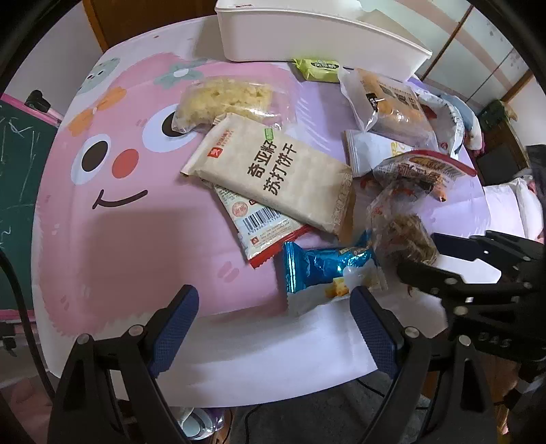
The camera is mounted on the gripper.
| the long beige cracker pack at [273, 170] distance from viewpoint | 13.7cm. |
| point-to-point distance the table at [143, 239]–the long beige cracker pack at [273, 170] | 11.4cm. |
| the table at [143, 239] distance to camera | 14.6cm. |
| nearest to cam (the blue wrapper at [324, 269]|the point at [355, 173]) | The blue wrapper at [324, 269]. |
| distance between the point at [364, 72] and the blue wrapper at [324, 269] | 21.7cm. |
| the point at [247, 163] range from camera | 13.5cm. |
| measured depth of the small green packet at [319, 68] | 19.2cm. |
